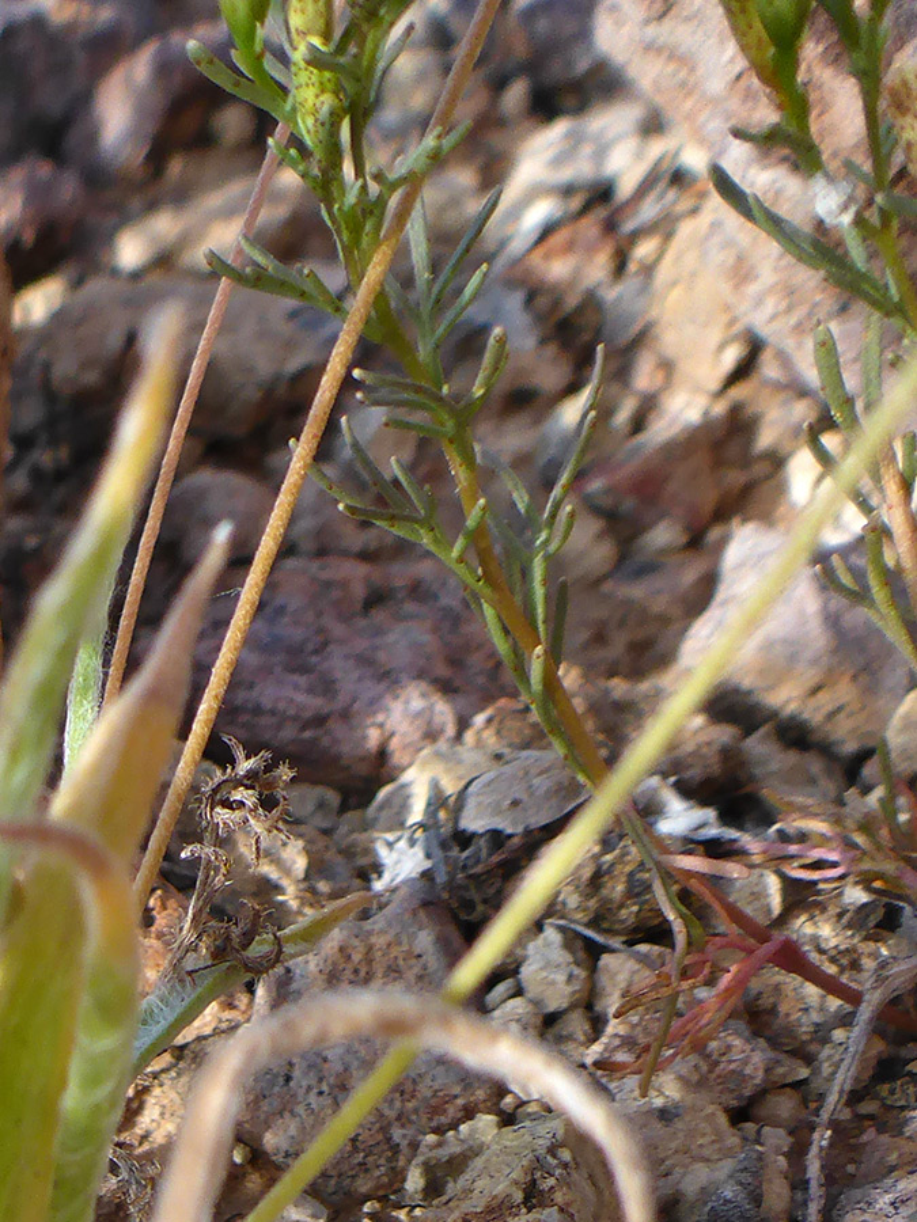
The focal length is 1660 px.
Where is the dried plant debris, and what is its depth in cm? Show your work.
Position in the image: (223, 816)
Endpoints: (215, 960), (250, 756)
Apparent size = √((250 - 215)² + (960 - 756)²) = 207 px
Real size ≈ 1.9 cm
Distance from the camera = focal length · real size / apparent size = 1660 · 1.9 / 207 = 15.2 cm
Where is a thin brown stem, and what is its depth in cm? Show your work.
Position in the image: (180, 433)
Endpoints: (102, 706), (281, 124)
Apparent size = √((281 - 102)² + (706 - 124)²) = 609 px
Real size ≈ 6.2 cm
Distance from the camera = focal length · real size / apparent size = 1660 · 6.2 / 609 = 16.9 cm
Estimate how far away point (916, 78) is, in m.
0.15
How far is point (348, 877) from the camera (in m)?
0.20
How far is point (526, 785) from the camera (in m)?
0.20
